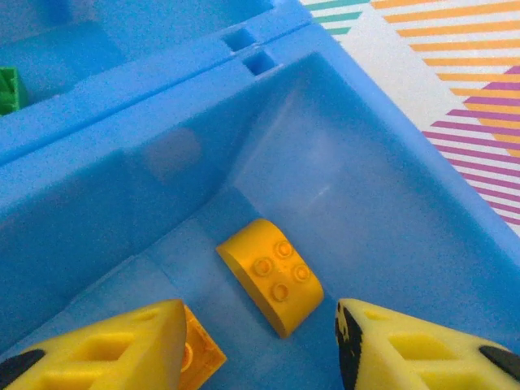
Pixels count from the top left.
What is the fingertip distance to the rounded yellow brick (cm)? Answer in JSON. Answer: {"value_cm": 7.6}
